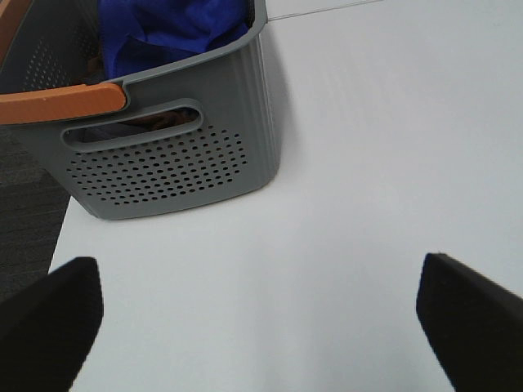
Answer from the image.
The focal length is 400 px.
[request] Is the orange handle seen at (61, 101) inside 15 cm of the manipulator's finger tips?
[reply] no
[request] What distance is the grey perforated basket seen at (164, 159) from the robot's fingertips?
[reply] about 282 mm
